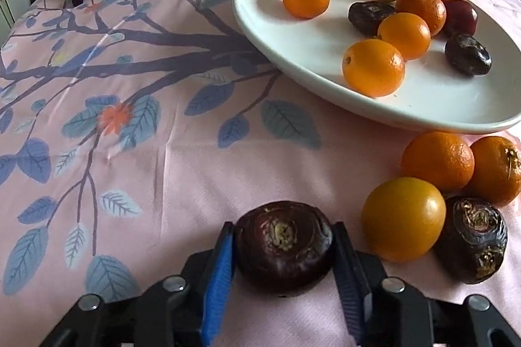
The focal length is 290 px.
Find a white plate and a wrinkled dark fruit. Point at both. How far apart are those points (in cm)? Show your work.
White plate: at (438, 97), depth: about 18.0 cm
Wrinkled dark fruit: at (283, 240), depth: about 10.8 cm
Gap in the image plane: about 12.8 cm
Depth gap = 18.0 - 10.8 = 7.2 cm
Straight-line distance = sqrt(gap in the image plane^2 + depth gap^2) = sqrt(12.8^2 + 7.2^2) = 14.7 cm
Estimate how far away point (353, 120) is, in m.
0.167
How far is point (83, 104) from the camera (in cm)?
17.3
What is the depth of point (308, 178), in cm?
14.4
